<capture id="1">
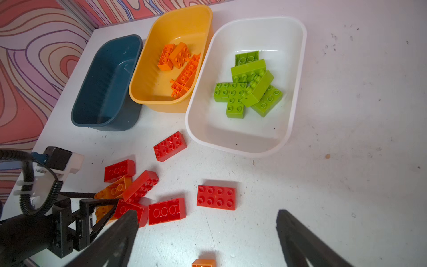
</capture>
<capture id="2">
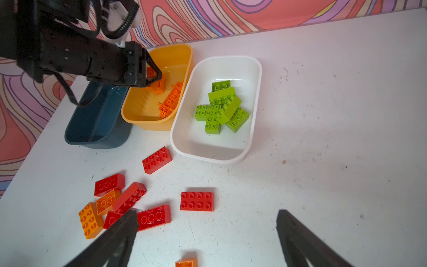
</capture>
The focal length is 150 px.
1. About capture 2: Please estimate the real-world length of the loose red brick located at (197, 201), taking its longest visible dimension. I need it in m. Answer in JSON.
{"answer_m": 0.066}
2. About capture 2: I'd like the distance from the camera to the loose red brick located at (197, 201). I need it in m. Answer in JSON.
{"answer_m": 0.285}
